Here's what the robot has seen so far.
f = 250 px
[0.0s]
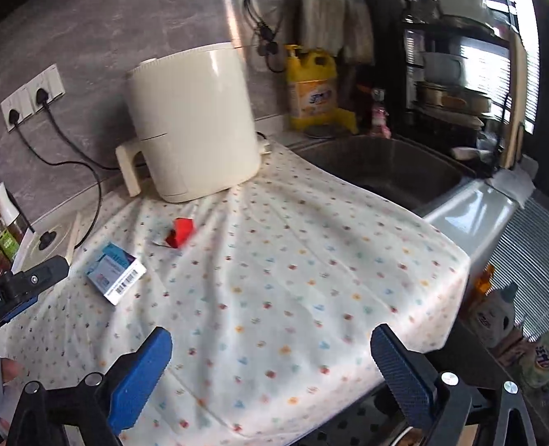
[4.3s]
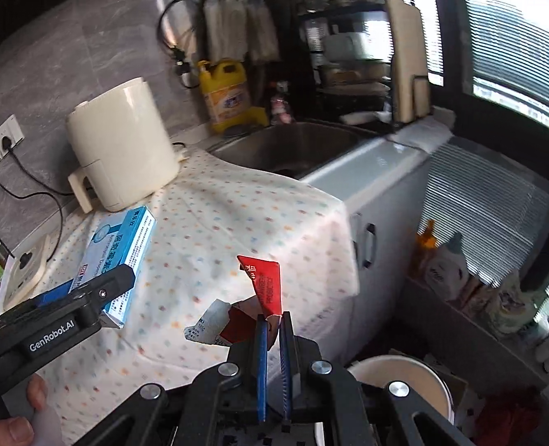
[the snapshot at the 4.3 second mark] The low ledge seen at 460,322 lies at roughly 680 millimeters from the camera.
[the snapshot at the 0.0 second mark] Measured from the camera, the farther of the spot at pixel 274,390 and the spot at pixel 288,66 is the spot at pixel 288,66.
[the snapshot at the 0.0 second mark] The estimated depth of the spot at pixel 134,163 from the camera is 436 millimeters.
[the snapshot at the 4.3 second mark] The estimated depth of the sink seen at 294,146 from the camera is 722 millimeters.
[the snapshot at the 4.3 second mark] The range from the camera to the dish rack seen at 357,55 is 545 millimeters.
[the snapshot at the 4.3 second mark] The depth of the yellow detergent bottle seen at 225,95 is 682 millimeters.
